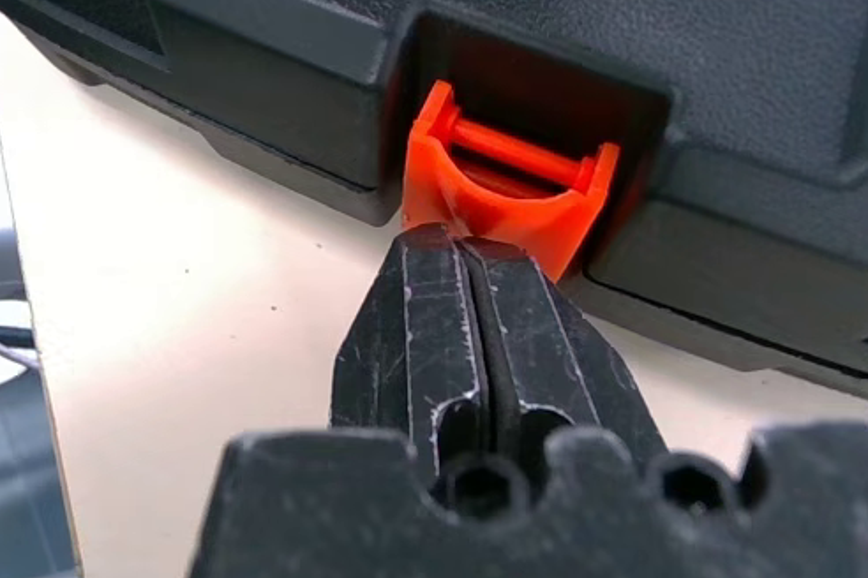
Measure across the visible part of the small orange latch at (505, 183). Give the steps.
True span ≈ 2.7 cm
Edges: (407, 147), (597, 217)
Span in the image = √((597 − 407)² + (217 − 147)²) = 202 px
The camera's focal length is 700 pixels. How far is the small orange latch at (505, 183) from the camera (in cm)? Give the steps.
Depth = focal length × true span / span in the image = 700 × 2.7 / 202 = 9.4 cm
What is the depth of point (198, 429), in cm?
13.7
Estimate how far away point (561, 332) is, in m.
0.071
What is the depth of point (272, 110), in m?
0.110
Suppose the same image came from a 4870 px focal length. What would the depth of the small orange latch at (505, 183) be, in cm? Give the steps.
Depth = focal length × true span / span in the image = 4870 × 2.7 / 202 = 65.1 cm
